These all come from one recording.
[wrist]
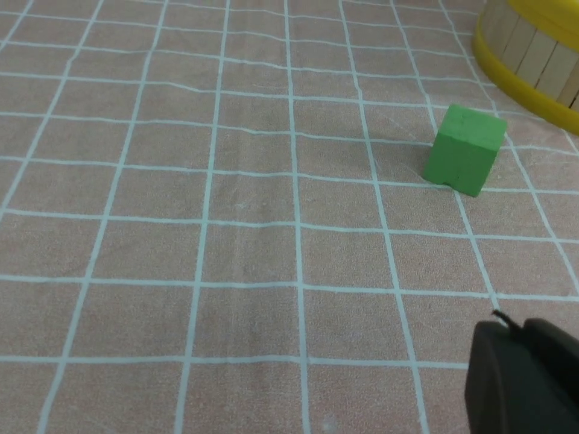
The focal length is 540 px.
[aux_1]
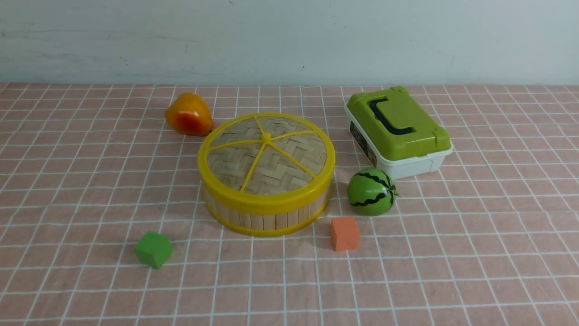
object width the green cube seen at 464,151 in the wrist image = 3.5 cm.
